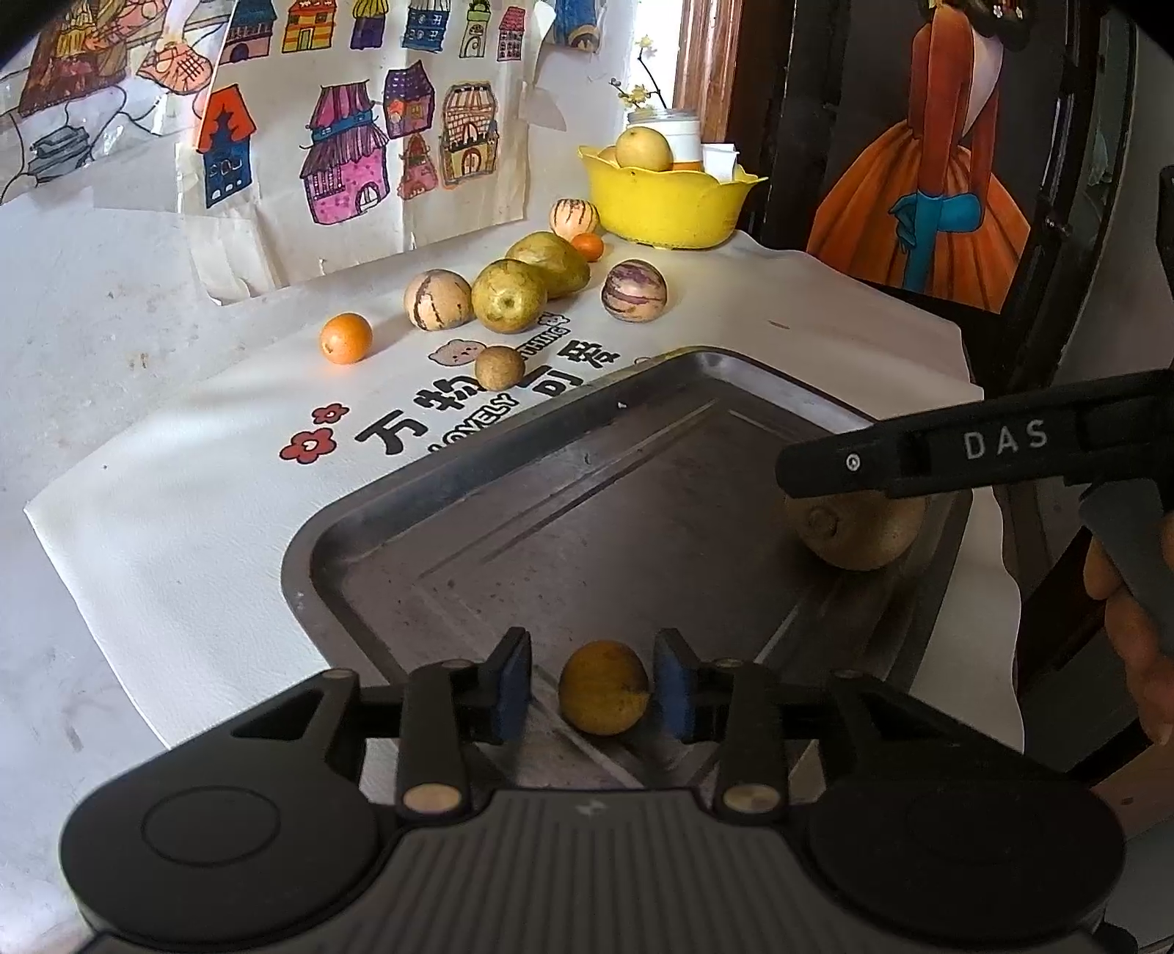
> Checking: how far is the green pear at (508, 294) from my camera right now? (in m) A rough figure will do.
about 0.33m
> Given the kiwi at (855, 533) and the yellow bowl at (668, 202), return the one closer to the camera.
the kiwi
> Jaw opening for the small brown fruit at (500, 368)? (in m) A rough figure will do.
about 0.03m
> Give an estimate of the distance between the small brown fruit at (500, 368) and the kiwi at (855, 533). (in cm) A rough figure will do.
about 21cm
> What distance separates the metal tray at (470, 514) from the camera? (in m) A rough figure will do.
about 0.23m
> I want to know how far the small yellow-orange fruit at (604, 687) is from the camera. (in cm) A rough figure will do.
about 15cm
